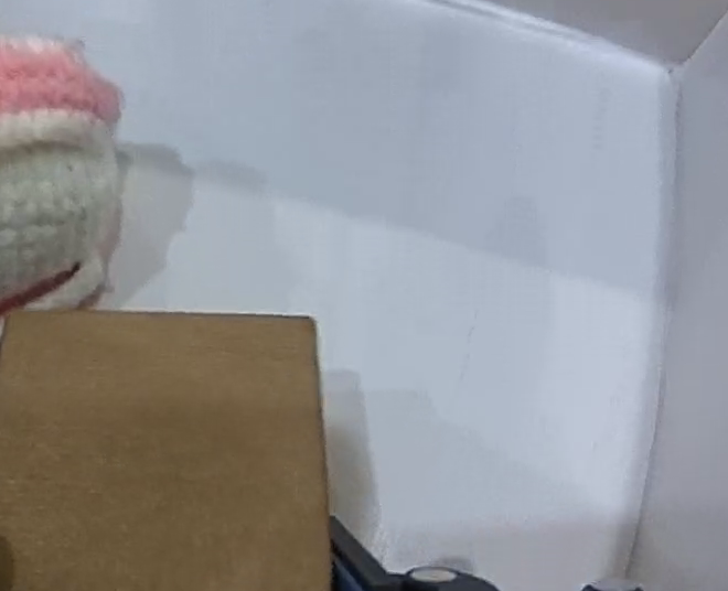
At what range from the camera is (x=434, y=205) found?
7.95 inches

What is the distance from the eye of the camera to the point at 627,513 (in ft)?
0.637

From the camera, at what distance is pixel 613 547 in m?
0.191

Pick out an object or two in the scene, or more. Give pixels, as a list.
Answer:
- brown cardboard box [158,468]

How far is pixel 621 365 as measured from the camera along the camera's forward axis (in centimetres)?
20.3
